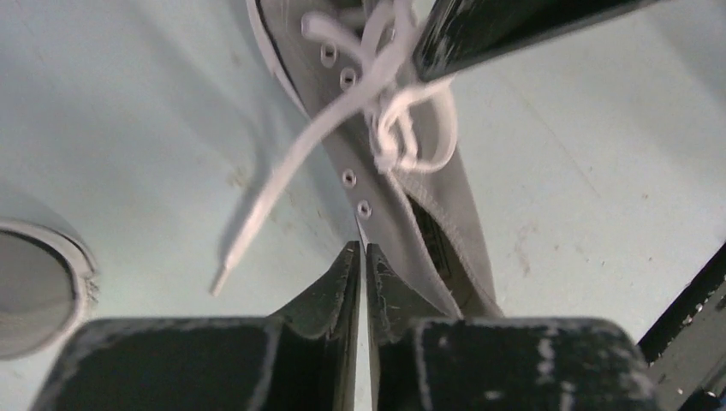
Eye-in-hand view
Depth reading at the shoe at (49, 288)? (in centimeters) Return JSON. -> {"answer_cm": 16.4}
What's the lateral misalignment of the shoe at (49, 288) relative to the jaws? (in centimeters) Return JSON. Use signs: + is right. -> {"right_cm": -14.0}
